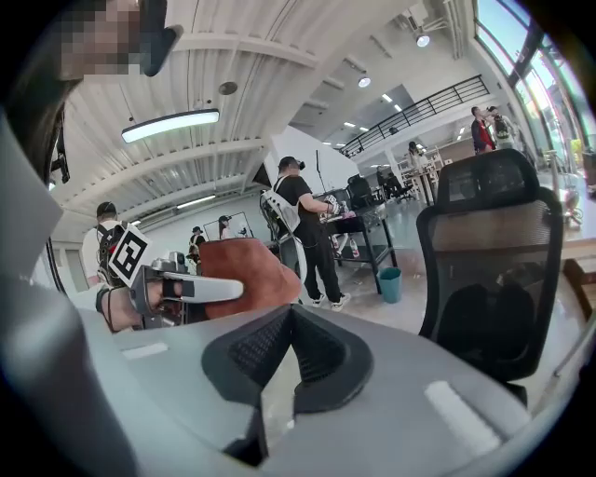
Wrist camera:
Question: Which lies at the greater depth: pixel (229,131) or the spot located at (358,229)?
Answer: Pixel (229,131)

Question: Depth to the spot located at (245,275), please.
Answer: Approximately 0.17 m

Question: Which is nearer to the camera, would you say: pixel (211,181) or pixel (177,142)?
Answer: Pixel (177,142)

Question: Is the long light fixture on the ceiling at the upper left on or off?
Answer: On

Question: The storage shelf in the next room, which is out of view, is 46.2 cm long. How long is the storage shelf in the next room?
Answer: 46.2 cm

Question: Where along the depth axis is pixel (223,291), counting from the camera?
Answer: Approximately 0.16 m

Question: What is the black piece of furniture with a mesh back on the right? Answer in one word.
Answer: Chair

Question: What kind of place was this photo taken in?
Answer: A large indoor workspace

